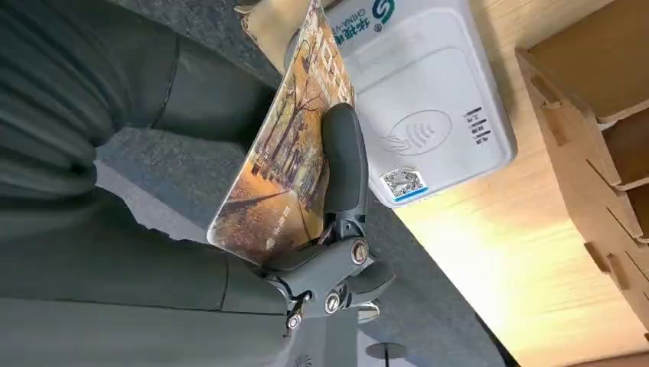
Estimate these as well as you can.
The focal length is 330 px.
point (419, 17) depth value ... 5.7 in.
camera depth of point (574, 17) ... 6.5 in.
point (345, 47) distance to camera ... 6.2 in.
